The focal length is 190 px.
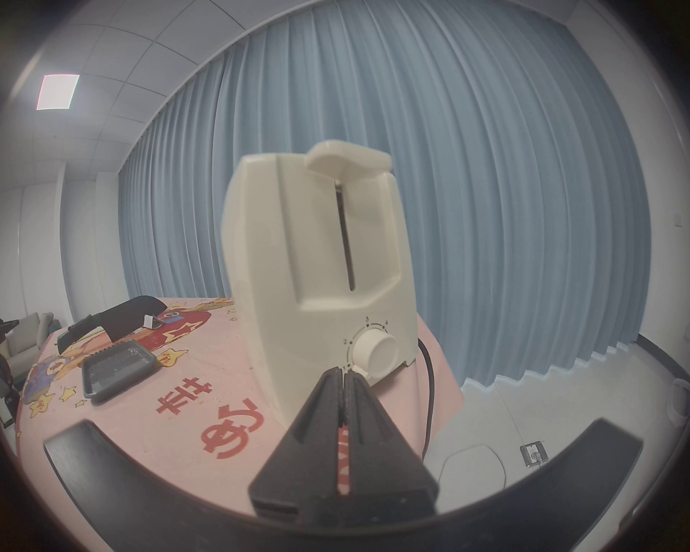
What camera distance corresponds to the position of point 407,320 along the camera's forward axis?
13.5 centimetres

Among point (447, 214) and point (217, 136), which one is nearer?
point (447, 214)

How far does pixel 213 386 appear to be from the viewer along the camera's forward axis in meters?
0.131

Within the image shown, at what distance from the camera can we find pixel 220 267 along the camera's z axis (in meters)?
1.071

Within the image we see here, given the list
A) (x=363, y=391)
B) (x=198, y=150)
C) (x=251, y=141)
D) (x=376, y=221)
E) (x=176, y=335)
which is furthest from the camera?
(x=198, y=150)

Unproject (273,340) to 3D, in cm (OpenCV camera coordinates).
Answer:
(-3.4, 3.1, 8.4)

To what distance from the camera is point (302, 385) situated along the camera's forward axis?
9.0 cm

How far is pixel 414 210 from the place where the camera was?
0.755 m

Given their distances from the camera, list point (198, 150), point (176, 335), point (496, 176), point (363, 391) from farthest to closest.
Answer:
1. point (198, 150)
2. point (496, 176)
3. point (176, 335)
4. point (363, 391)

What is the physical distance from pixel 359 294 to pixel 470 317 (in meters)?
0.927

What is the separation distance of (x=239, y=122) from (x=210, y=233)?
0.756 meters

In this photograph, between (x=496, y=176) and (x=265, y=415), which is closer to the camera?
(x=265, y=415)

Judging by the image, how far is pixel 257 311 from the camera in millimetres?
81

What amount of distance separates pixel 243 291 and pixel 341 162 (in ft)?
0.268

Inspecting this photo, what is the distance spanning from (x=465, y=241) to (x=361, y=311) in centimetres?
80.4

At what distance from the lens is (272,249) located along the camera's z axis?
0.272 feet

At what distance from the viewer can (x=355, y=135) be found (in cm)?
75.1

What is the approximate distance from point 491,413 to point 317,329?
112.2 centimetres

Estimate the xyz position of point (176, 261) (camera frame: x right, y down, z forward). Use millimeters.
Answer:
(-1487, -129, 1308)

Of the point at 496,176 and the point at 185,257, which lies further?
the point at 185,257

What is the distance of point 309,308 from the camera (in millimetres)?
92

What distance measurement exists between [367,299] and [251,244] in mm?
71

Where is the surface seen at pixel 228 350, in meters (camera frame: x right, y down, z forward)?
(-0.142, 0.091, 0.196)
